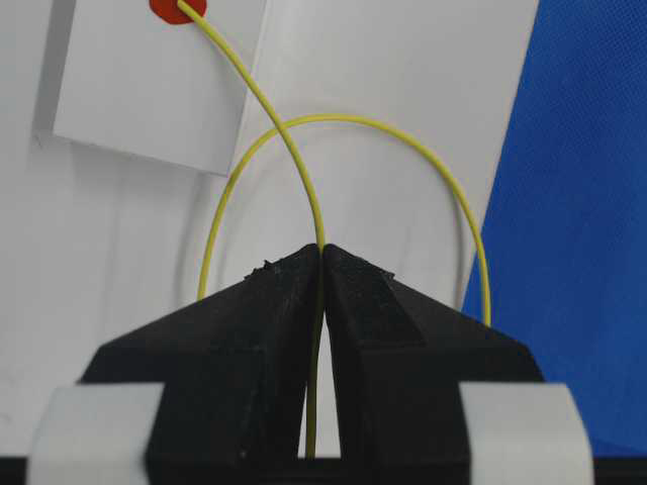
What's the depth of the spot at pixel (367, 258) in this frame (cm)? Approximately 22.9 cm.
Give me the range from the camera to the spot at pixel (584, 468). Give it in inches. About 2.5 in.
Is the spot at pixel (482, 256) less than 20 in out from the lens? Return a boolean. True
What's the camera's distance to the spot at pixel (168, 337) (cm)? It's roughly 8.1 cm from the lens.
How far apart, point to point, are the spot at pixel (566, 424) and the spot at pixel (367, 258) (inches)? That's roughly 6.5 in.
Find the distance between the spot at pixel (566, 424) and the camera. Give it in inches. Roughly 2.6 in from the viewpoint.
